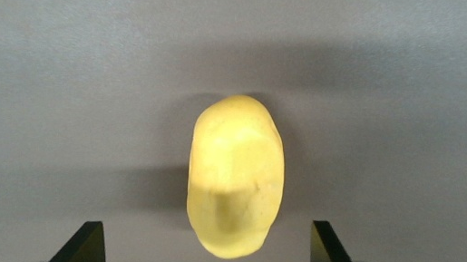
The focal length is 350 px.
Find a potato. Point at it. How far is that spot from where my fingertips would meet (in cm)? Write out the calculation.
Where the fingertips would meet: pixel (208, 244), depth: about 16.4 cm
Potato: pixel (237, 158), depth: about 16.4 cm
Forward = object depth - fingertip depth = 16.4 - 16.4 = 0.0 cm
Right of the fingertips: about 1.3 cm
Down from the fingertips: about -4.1 cm
Total distance = sqrt(forward^2 + right^2 + down^2) = sqrt(0.0^2 + 1.3^2 + (-4.1)^2) = 4.3 cm
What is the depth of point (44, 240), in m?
0.23
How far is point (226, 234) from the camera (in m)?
0.17
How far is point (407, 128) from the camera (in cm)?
22.1
